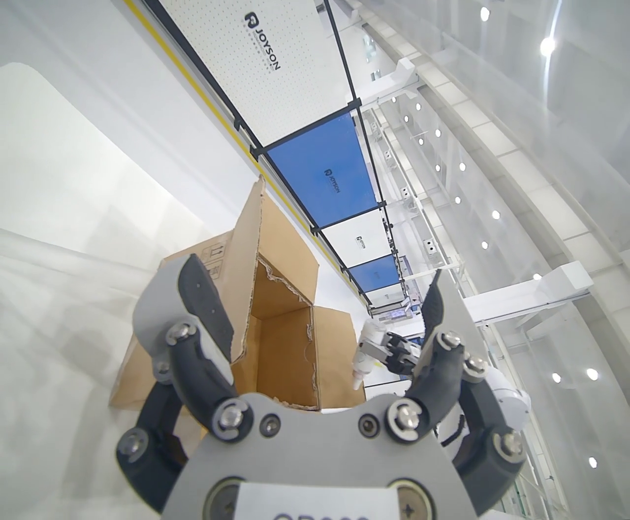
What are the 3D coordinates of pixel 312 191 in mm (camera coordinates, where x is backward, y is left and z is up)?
(-2723, 76, 796)

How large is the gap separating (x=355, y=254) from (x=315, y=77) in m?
2.42

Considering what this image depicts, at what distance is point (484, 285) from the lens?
216.98 inches

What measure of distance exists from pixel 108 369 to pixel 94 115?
3.930 ft

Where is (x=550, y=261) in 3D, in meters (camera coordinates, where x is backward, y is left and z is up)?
(-4.452, -4.627, -0.028)

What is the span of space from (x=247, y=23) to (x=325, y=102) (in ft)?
2.52

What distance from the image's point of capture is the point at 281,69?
172.2 centimetres

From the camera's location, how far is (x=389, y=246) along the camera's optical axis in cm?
368.6

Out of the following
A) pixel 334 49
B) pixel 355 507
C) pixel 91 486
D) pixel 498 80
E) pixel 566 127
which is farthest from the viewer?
pixel 498 80

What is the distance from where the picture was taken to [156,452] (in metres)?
0.06

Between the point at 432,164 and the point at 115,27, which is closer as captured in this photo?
the point at 115,27

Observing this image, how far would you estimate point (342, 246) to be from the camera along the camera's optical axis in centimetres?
353.6

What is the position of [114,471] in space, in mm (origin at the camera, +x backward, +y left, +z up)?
(-260, 252, -259)

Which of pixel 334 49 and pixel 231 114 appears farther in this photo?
pixel 231 114

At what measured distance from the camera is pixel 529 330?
5231 millimetres

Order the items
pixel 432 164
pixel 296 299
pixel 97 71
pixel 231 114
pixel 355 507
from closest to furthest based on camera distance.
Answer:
pixel 355 507 < pixel 296 299 < pixel 97 71 < pixel 231 114 < pixel 432 164

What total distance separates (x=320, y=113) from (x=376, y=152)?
4979 mm

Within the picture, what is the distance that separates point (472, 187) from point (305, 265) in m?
6.36

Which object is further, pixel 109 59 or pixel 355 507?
pixel 109 59

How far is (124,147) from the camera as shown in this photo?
102.1cm

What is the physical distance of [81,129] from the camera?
34.7 centimetres

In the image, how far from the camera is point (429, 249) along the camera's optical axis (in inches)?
240.50

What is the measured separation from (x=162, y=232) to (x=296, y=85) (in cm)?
194.1
